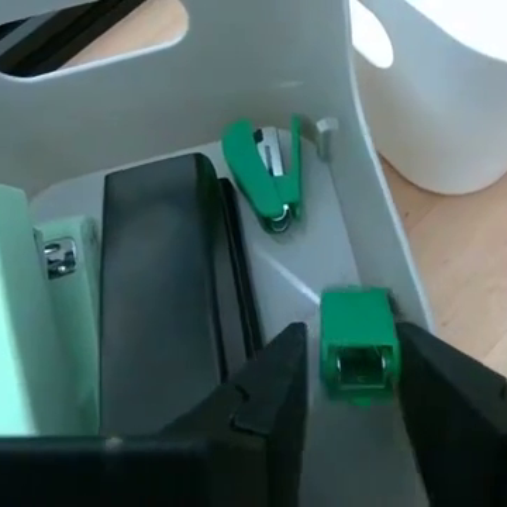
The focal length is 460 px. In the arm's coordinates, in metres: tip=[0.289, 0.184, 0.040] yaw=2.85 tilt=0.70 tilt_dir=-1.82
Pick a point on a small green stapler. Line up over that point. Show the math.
Small green stapler: at (358, 338)
Spot straight below the gripper: (348, 337)
Error right in the image ≈ 0.002 m
Error up in the image ≈ -0.002 m
Image right, in the arm's axes = (cos(yaw), sin(yaw)) = (cos(2.85), sin(2.85)) = (-0.958, 0.287)
Image up, in the arm's axes = (-sin(yaw), cos(yaw)) = (-0.287, -0.958)
Move = error right · image right + error up · image up = 0.002 · (-0.958, 0.287) + (-0.002) · (-0.287, -0.958) = (-0.001, 0.002) m
New position = tip + move = (0.289, 0.184) + (-0.001, 0.002) = (0.288, 0.186) m
Length of the move = √((-0.001)² + 0.002²) = 0.002 m
Lined up before moving (within 0.02 m)? 0.002 < 0.02, so yes
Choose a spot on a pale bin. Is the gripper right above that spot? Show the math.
Pale bin: at (276, 64)
Spot straight below the gripper: (348, 337)
Error right in the image ≈ -0.020 m
Error up in the image ≈ 0.084 m
Image right, in the arm's axes = (cos(yaw), sin(yaw)) = (cos(2.85), sin(2.85)) = (-0.958, 0.287)
Image up, in the arm's axes = (-sin(yaw), cos(yaw)) = (-0.287, -0.958)
Move = error right · image right + error up · image up = -0.020 · (-0.958, 0.287) + 0.084 · (-0.287, -0.958) = (-0.005, -0.086) m
New position = tip + move = (0.289, 0.184) + (-0.005, -0.086) = (0.284, 0.098) m
Length of the move = √((-0.005)² + (-0.086)²) = 0.086 m
Lined up (within 0.02 m)? 0.086 ≥ 0.02, so no
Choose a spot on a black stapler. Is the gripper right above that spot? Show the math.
Black stapler: at (164, 283)
Spot straight below the gripper: (348, 337)
Error right in the image ≈ -0.045 m
Error up in the image ≈ 0.012 m
Image right, in the arm's axes = (cos(yaw), sin(yaw)) = (cos(2.85), sin(2.85)) = (-0.958, 0.287)
Image up, in the arm's axes = (-sin(yaw), cos(yaw)) = (-0.287, -0.958)
Move = error right · image right + error up · image up = -0.045 · (-0.958, 0.287) + 0.012 · (-0.287, -0.958) = (0.040, -0.024) m
New position = tip + move = (0.289, 0.184) + (0.040, -0.024) = (0.329, 0.160) m
Length of the move = √(0.040² + (-0.024)²) = 0.047 m
Lined up (within 0.02 m)? 0.047 ≥ 0.02, so no
